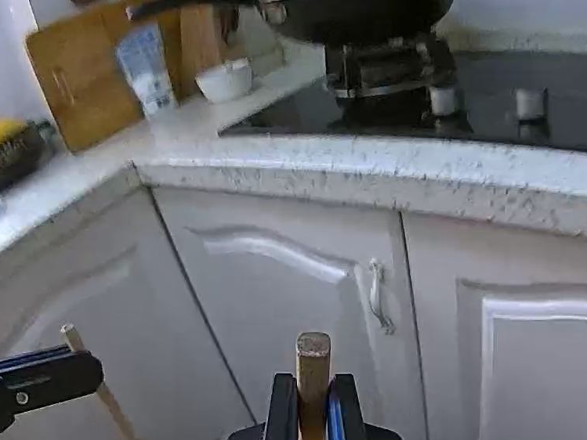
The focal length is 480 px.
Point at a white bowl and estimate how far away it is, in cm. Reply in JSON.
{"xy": [229, 81], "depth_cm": 86.3}
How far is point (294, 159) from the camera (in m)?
0.525
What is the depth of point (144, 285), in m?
0.790
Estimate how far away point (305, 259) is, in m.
0.626
